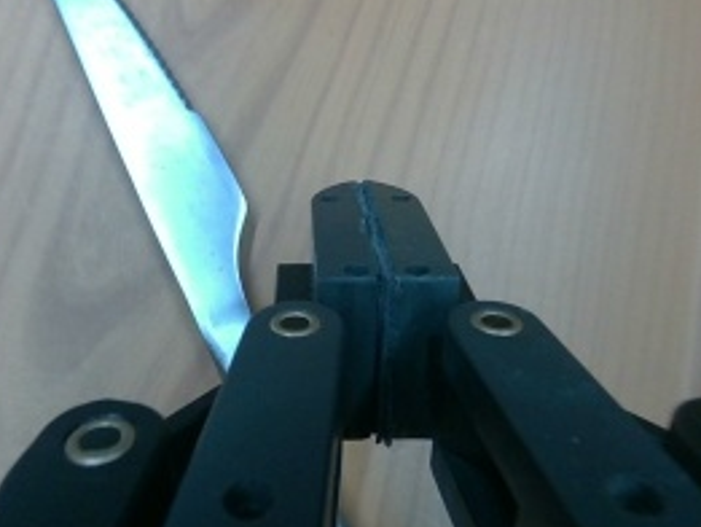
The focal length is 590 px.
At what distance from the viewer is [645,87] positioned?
0.15 metres

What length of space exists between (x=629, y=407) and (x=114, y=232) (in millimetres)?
124

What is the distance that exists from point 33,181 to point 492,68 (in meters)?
0.12

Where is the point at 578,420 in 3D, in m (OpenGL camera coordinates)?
(0.023, -0.016, -0.060)

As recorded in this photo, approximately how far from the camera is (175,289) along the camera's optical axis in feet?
0.43

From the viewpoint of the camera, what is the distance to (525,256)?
140 mm

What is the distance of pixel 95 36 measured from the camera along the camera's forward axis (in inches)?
5.47

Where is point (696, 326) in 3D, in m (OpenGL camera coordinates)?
(0.081, -0.015, -0.140)

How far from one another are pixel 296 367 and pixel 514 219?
0.09 meters

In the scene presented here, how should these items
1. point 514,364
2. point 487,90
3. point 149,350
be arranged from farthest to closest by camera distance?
point 487,90, point 149,350, point 514,364

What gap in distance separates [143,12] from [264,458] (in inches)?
5.00

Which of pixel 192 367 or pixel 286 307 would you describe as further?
pixel 192 367

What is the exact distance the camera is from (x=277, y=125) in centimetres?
14.0

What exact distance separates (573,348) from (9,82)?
5.81 inches

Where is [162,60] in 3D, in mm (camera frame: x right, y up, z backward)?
(-46, 50, -140)

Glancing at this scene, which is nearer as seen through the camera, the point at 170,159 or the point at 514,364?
the point at 514,364

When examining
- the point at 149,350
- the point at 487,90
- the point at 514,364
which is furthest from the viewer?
the point at 487,90

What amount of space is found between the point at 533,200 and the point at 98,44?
0.11m

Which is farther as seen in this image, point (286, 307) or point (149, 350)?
point (149, 350)

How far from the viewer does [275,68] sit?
0.467 ft

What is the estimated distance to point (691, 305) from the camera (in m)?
0.14

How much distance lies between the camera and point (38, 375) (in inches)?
4.84

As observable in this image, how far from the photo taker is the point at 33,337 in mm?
124
